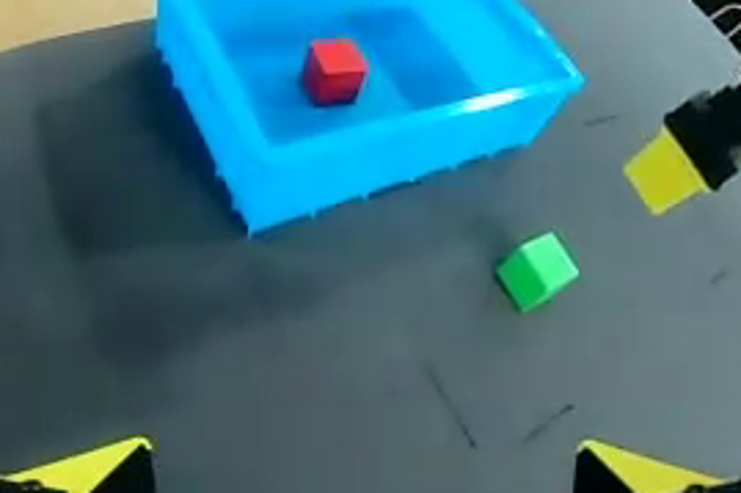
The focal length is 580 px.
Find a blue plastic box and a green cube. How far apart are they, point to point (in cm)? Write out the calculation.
Blue plastic box: pixel (466, 75), depth ≈ 41.6 cm
Green cube: pixel (541, 268), depth ≈ 30.6 cm
Offset in the image plane ≈ 13.9 cm
Depth offset = 41.6 - 30.6 = 11.0 cm
Distance = √(offset in the image plane² + depth offset²) = √(13.9² + 11.0²) = 17.7 cm
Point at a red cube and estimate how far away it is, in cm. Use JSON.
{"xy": [331, 75], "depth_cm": 33.5}
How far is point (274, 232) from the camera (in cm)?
30.5
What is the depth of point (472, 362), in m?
0.298
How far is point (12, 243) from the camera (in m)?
0.258
